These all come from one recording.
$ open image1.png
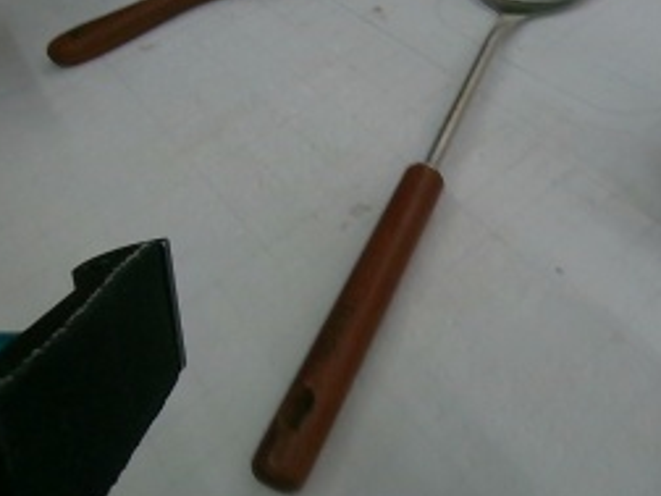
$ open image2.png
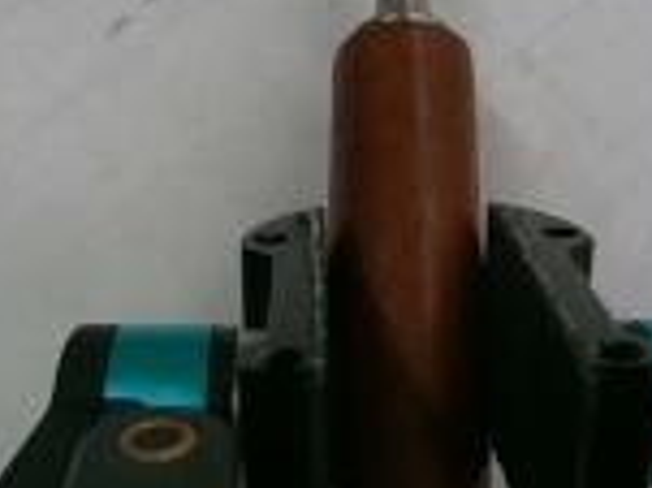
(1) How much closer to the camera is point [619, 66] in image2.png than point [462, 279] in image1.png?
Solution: 7.5 centimeters.
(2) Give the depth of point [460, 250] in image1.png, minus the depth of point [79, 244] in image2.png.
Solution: 8.5 centimeters.
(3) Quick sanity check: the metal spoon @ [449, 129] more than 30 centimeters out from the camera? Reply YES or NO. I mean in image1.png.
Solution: NO.
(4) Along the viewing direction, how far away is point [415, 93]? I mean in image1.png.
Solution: ~27.4 centimeters.
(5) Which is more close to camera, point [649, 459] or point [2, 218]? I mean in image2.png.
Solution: Point [649, 459].
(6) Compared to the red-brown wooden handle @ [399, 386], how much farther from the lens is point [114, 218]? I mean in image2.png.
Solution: ~4.8 centimeters.
